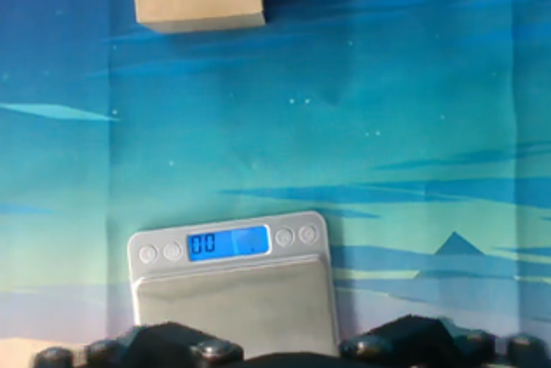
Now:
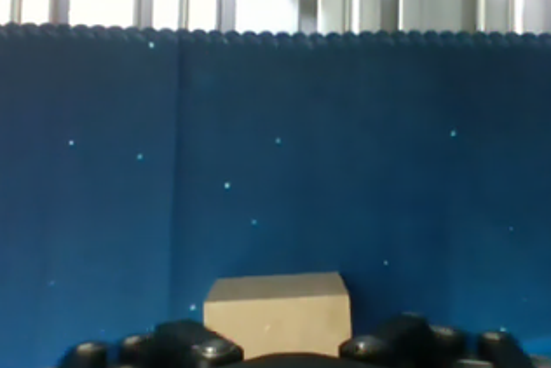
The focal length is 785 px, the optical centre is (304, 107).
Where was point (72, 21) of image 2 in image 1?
out of view
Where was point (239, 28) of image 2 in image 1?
out of view
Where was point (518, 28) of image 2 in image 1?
out of view
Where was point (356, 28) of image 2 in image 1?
out of view
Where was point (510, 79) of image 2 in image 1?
out of view
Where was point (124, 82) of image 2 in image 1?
out of view
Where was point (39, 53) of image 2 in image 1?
out of view
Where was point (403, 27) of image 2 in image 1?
out of view
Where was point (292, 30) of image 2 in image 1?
out of view
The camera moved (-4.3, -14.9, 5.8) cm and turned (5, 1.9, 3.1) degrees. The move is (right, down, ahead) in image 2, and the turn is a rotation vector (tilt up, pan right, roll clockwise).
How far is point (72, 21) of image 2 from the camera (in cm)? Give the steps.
Same point in image 1: out of view, so can't triangulate
Estimated depth ≈ 38.0 cm
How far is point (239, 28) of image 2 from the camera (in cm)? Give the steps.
Same point in image 1: out of view, so can't triangulate
Estimated depth ≈ 38.2 cm
